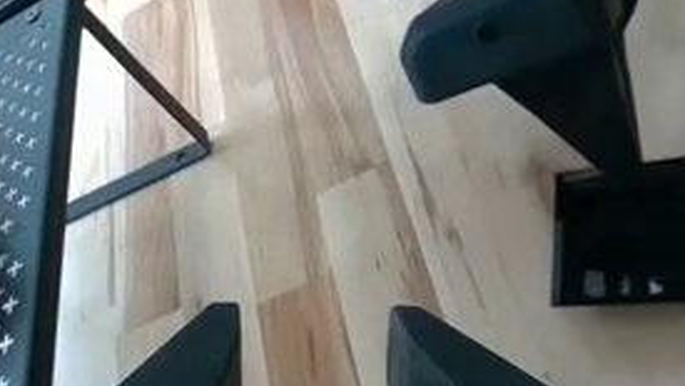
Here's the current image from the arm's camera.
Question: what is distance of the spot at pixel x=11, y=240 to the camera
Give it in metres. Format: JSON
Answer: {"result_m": 0.306}

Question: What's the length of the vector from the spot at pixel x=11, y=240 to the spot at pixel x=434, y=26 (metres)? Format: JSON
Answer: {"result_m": 0.180}

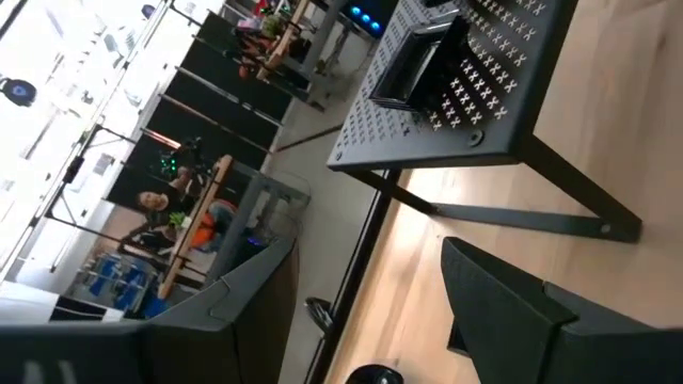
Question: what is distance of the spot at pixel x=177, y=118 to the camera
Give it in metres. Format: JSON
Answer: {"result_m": 3.795}

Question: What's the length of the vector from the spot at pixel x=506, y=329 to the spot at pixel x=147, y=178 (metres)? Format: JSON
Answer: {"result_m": 4.047}

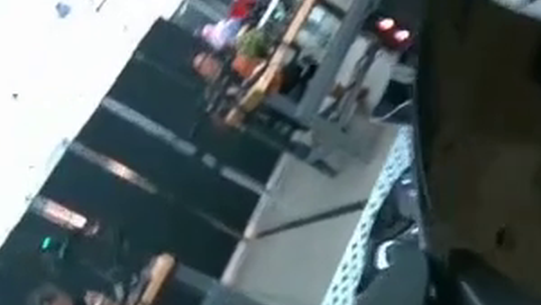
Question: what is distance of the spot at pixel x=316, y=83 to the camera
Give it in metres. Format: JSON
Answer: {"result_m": 3.592}

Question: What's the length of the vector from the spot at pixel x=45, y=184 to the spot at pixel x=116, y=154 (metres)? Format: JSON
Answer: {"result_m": 0.504}

